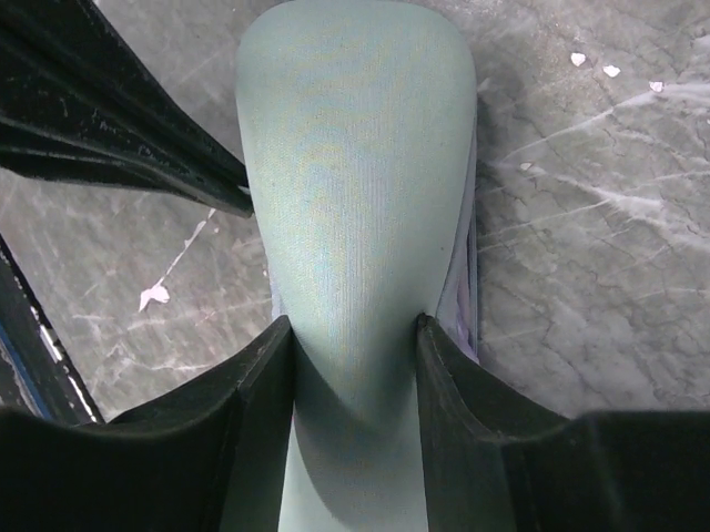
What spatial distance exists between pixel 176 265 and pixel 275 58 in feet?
0.564

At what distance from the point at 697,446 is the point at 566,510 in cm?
1.0

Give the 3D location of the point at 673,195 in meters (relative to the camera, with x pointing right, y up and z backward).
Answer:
(0.095, 0.021, -0.138)

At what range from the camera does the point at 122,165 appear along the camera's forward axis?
160mm

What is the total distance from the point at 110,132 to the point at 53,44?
0.022 m

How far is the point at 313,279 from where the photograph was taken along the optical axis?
0.408 feet

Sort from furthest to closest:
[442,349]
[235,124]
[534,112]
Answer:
1. [235,124]
2. [534,112]
3. [442,349]

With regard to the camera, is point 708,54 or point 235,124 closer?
point 708,54

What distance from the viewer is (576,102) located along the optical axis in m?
0.147

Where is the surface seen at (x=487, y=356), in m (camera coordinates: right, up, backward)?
(0.050, -0.034, -0.180)

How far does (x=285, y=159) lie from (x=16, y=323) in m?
0.375

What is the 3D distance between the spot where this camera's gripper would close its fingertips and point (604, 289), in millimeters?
81

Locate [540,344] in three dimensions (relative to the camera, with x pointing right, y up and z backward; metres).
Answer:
(0.066, -0.028, -0.168)

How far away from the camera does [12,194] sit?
0.357 metres

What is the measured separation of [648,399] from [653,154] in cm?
7.9

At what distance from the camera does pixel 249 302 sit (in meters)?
0.245

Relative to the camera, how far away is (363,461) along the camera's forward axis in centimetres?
13.0

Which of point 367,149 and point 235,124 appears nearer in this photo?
point 367,149

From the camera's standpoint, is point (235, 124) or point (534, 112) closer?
point (534, 112)

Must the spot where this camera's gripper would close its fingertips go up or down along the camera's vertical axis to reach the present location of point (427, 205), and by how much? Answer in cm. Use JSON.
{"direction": "up", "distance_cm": 3.4}

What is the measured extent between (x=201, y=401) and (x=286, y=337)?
0.044 metres

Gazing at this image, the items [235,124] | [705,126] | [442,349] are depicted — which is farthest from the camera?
[235,124]

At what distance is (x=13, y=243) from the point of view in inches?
14.60

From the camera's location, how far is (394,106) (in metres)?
0.121

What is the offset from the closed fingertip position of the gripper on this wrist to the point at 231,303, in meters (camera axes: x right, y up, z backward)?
(-0.064, -0.001, -0.102)

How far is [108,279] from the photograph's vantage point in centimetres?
31.0

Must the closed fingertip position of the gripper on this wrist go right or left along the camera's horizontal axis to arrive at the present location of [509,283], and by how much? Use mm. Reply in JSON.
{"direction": "right", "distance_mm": 55}
